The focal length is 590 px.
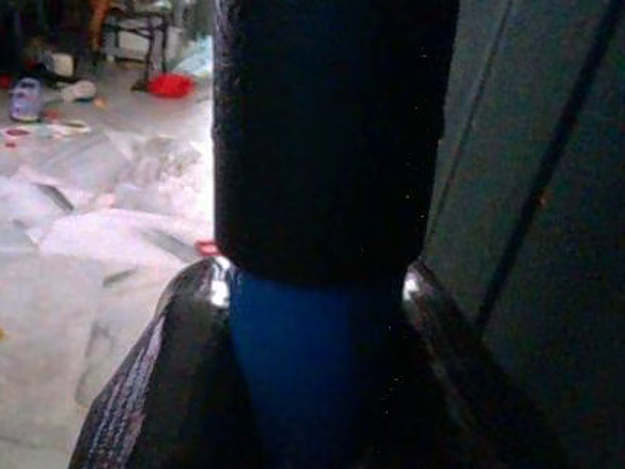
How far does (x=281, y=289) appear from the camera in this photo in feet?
0.198

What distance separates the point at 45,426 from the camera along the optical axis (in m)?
0.970

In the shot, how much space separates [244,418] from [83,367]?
3.796ft

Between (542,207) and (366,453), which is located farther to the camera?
(542,207)

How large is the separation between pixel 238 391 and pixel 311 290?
0.56 inches

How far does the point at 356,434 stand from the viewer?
0.070 meters

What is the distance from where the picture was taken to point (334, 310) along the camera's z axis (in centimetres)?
6.1

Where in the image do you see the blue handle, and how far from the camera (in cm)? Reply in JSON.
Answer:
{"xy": [303, 360], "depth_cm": 6.3}

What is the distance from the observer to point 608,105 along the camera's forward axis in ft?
1.251

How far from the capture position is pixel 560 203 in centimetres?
41.0

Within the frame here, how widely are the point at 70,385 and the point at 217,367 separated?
1.123 metres

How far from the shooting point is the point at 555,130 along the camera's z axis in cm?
40.2

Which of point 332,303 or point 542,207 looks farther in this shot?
point 542,207

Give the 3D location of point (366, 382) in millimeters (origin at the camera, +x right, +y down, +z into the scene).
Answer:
(6, 17, 67)

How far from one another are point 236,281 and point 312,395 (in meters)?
0.015

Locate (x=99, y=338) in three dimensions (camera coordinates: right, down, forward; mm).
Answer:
(-441, 216, 1188)

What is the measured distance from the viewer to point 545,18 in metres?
0.387

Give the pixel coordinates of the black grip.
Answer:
[332, 82]

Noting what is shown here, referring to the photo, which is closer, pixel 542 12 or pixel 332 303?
pixel 332 303
